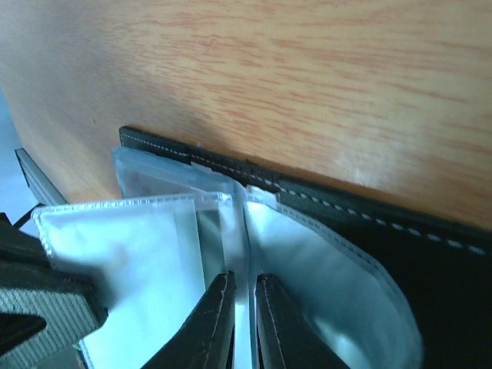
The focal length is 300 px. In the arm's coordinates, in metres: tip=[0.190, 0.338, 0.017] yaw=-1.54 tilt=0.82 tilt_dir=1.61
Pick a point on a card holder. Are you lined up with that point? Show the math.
Card holder: pixel (438, 259)
Going straight down, the gripper lands at: (245, 289)
Gap right in the picture ≈ 0.044 m
Gap up in the picture ≈ 0.037 m
Picture right, in the arm's axes = (cos(yaw), sin(yaw)) = (cos(-1.54), sin(-1.54)) = (0.031, -1.000)
Picture up, in the arm's axes = (-sin(yaw), cos(yaw)) = (1.000, 0.031)
Move = gap right * picture right + gap up * picture up = 0.044 * (0.031, -1.000) + 0.037 * (1.000, 0.031) = (0.038, -0.043) m
New position = tip + move = (0.190, 0.338) + (0.038, -0.043) = (0.228, 0.295) m
Distance to move = sqrt(0.038^2 + (-0.043)^2) = 0.057 m
Lined up (within 0.02 m)? 0.057 >= 0.02, so no
